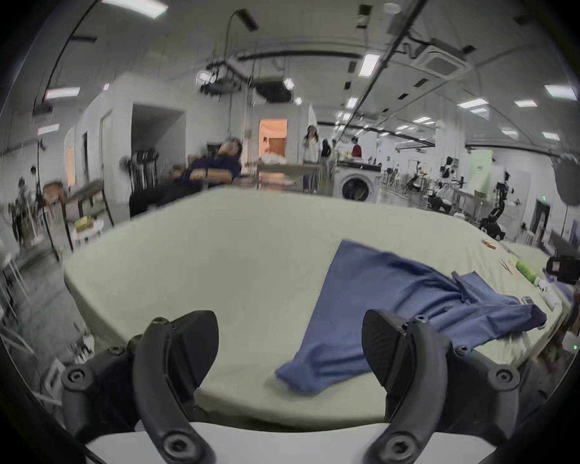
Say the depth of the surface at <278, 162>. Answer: 224.1 centimeters or so.
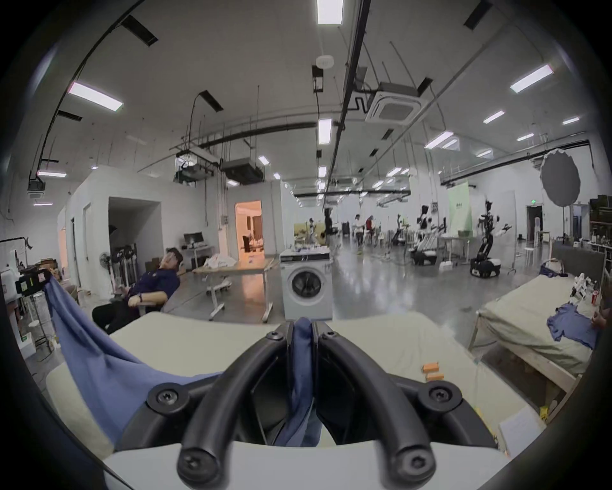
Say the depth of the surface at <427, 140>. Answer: 551.4 centimeters or so.
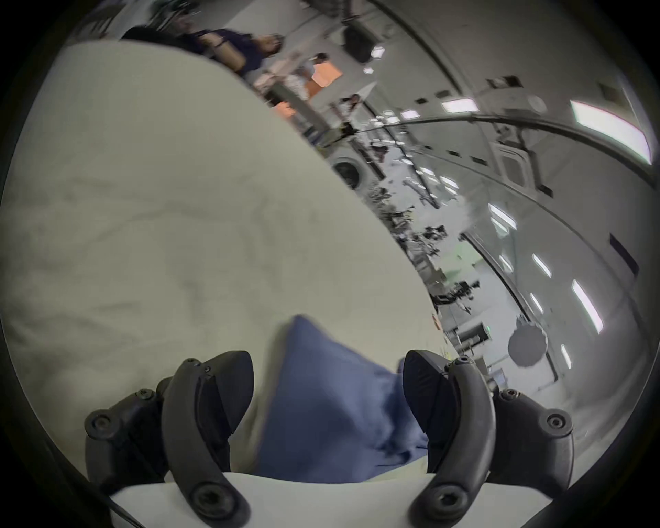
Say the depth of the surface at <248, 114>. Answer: 42.0 centimeters or so.
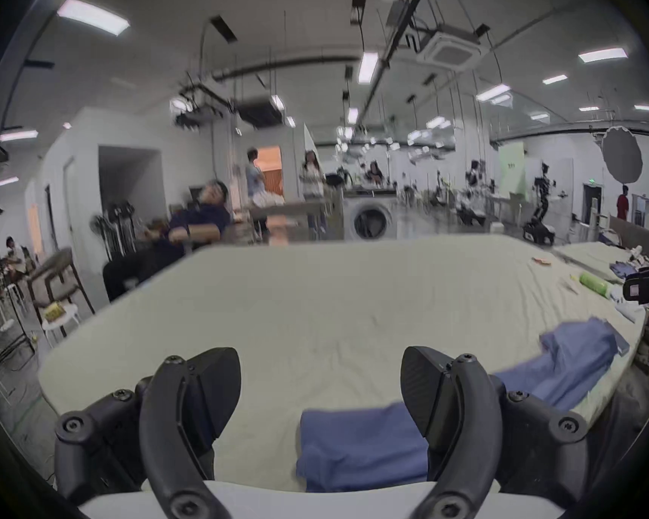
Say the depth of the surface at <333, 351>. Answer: 39.4 centimeters or so.
